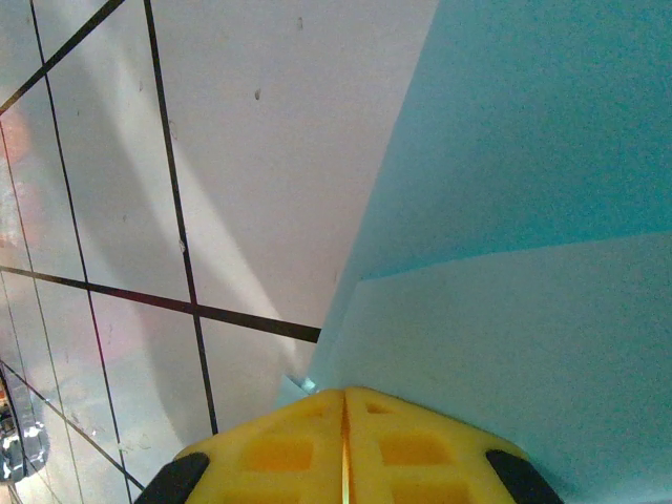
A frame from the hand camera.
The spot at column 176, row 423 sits 16.0 cm from the camera.
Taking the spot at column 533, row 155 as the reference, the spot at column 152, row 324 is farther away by 9.8 cm.
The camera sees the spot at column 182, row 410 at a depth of 15.5 cm.
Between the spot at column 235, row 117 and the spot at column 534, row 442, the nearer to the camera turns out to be the spot at column 534, row 442.
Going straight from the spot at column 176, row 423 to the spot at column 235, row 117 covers 12.1 cm.
